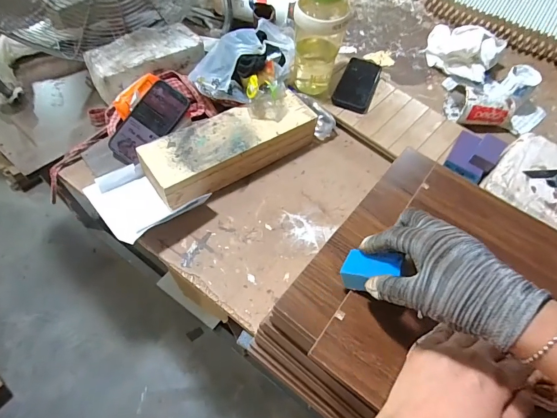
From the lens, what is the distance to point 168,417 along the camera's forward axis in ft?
4.025

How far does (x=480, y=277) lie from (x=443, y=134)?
583mm

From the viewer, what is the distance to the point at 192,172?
60.8 cm

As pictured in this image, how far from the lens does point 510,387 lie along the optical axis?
284 mm

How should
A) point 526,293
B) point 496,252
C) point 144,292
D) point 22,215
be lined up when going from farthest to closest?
point 22,215
point 144,292
point 496,252
point 526,293

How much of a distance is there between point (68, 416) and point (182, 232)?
103.6 centimetres

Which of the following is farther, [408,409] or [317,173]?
[317,173]

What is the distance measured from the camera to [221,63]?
73.4cm

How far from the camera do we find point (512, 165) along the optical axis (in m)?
0.656

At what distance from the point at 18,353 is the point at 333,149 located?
1.351 meters

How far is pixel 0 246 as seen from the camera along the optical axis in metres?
1.491

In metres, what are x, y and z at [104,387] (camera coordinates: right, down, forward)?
(-0.619, 0.636, 1.261)

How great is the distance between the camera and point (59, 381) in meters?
1.256

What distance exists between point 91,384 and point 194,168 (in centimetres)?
108.2

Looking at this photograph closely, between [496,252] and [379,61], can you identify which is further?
[379,61]

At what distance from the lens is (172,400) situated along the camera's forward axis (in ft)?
4.115

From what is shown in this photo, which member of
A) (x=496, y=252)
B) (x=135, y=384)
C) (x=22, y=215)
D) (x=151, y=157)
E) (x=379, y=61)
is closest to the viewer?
(x=496, y=252)

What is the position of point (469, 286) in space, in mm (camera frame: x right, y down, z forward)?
(142, 58, 263)

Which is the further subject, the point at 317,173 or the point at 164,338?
the point at 164,338

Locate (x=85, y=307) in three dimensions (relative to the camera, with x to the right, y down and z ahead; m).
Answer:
(-0.775, 0.393, 1.418)

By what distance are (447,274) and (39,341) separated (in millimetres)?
1537

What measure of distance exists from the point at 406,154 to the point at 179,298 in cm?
112.6

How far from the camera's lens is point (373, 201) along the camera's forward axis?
1.517 ft
